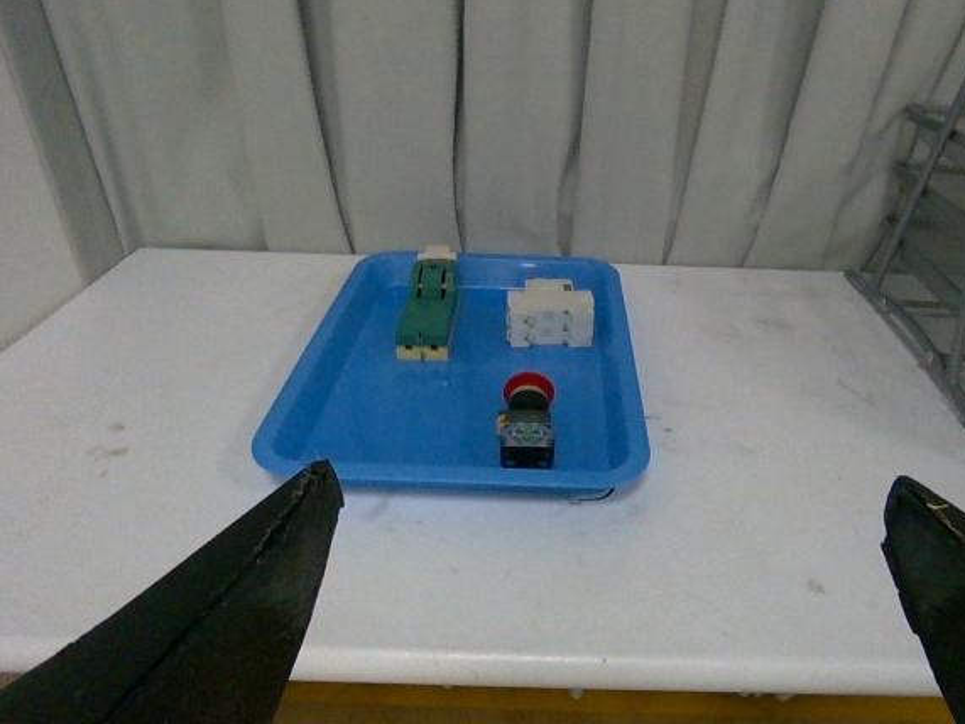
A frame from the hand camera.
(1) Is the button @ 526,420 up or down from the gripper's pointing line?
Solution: It's down.
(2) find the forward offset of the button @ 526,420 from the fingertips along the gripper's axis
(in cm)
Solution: It's 29.2 cm.
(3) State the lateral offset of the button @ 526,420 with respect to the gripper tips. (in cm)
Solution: Approximately 1.8 cm left.
